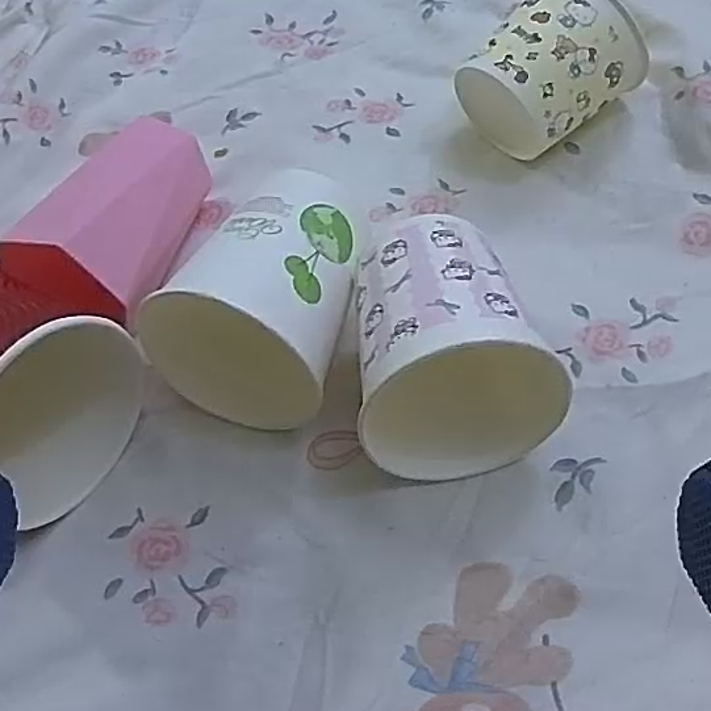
To move the red corrugated paper cup near (1, 375) farther from the middle of the picture, which way would it have to go, left or right?
left

In the camera view, does sliding the Hello Kitty paper cup near (461, 387) away from the red corrugated paper cup near (1, 375) mean moving it left or right?
right

